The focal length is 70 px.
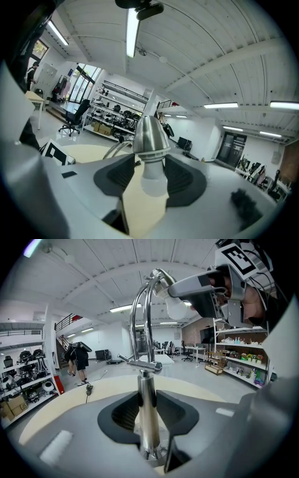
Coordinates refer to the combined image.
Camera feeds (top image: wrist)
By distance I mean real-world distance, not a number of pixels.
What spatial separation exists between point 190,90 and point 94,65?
4315mm

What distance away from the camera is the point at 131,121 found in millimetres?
2438

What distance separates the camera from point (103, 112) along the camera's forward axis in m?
2.404

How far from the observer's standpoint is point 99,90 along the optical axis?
2.038 metres

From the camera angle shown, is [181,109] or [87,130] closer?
[87,130]

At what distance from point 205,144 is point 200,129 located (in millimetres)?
997

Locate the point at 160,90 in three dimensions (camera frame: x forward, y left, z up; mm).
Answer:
(3095, -445, 1386)

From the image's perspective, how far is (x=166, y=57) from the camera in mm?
1467

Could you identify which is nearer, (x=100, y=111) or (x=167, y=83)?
(x=100, y=111)

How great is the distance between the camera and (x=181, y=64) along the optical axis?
1523 mm

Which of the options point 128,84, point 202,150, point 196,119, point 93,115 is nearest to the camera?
point 93,115

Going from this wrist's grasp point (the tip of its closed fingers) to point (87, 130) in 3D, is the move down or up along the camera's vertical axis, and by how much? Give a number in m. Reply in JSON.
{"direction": "down", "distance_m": 0.327}

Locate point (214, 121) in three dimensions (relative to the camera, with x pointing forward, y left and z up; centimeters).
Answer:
(332.5, -377.2, -8.2)

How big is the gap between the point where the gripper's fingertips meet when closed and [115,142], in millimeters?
2700

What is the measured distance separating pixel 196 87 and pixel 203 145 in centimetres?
334.7

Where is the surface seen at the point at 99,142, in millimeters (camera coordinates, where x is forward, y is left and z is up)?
(1887, 1612, -678)

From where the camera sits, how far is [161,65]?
72.25 inches

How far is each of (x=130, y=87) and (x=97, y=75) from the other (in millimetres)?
4048

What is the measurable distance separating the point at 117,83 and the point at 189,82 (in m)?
7.525

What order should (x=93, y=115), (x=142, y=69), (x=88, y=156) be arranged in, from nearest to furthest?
(x=88, y=156), (x=93, y=115), (x=142, y=69)

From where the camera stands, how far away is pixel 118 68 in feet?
8.170

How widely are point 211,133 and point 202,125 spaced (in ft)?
2.746

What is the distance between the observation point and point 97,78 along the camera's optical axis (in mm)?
5956

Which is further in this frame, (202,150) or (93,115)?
(202,150)

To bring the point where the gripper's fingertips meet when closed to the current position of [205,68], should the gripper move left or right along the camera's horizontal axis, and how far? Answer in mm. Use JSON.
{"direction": "right", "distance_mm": 1275}

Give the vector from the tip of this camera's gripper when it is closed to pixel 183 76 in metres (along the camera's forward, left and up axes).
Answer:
(1.845, -1.062, 1.481)

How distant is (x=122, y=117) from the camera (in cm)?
227.8
